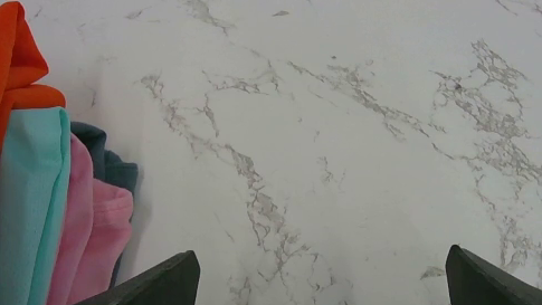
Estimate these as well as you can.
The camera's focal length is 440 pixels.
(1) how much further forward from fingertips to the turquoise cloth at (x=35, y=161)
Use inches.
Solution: 1.8 inches.
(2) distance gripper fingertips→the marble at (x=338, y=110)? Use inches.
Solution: 6.3 inches.
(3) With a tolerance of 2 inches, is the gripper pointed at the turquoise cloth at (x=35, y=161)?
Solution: Nope.
